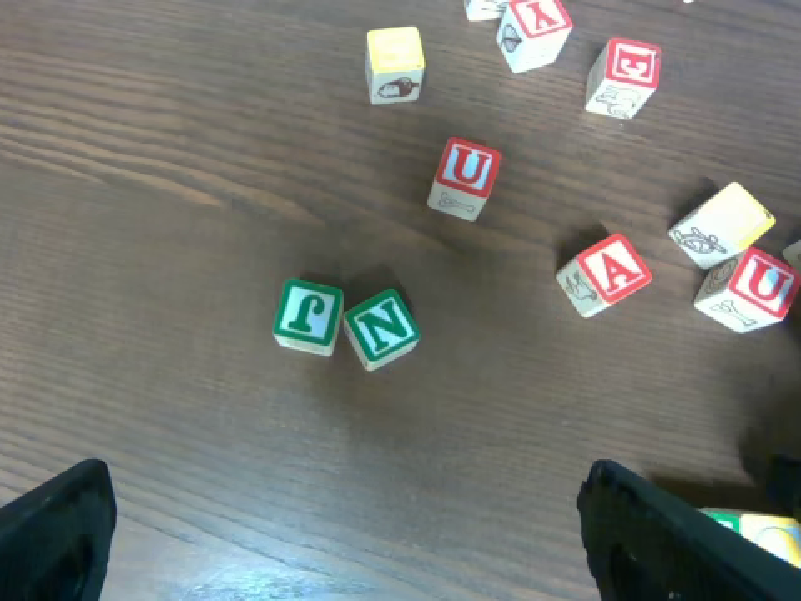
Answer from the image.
> What's the green cube at <381, 326>'s width (centimetres)? Round it. Format: JSON
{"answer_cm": 3}
